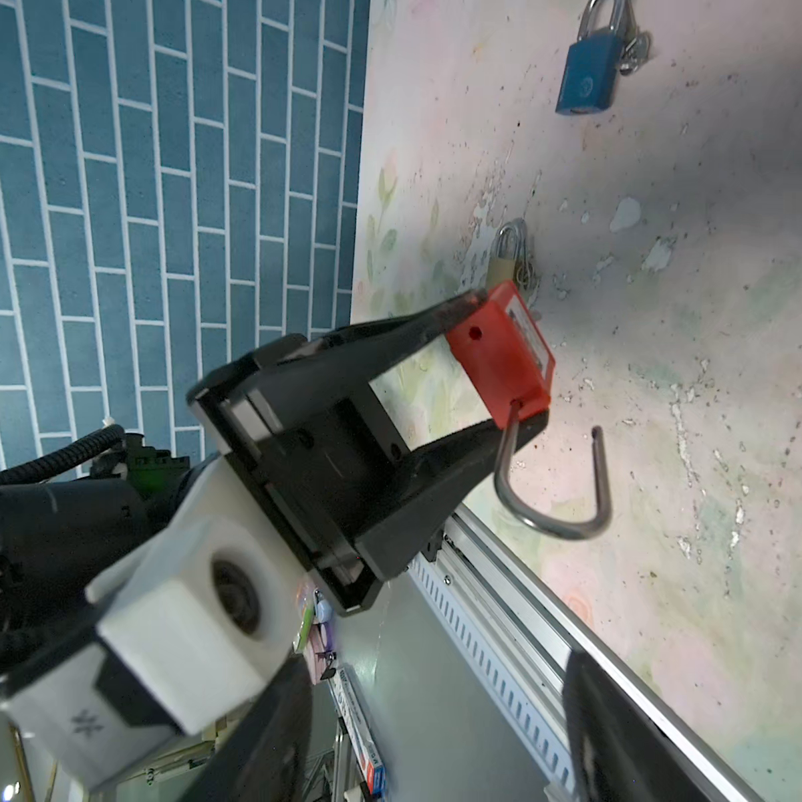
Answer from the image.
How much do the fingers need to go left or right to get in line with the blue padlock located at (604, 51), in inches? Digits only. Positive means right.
+4.1
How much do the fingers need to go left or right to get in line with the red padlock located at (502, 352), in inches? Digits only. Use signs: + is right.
+1.0
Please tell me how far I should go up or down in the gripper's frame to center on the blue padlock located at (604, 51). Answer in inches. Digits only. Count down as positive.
-5.9
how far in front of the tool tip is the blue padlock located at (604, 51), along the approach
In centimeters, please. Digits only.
26.4
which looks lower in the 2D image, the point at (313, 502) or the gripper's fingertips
the gripper's fingertips
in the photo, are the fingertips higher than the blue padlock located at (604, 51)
no
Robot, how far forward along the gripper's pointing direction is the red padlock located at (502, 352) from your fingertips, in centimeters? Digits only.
7.9
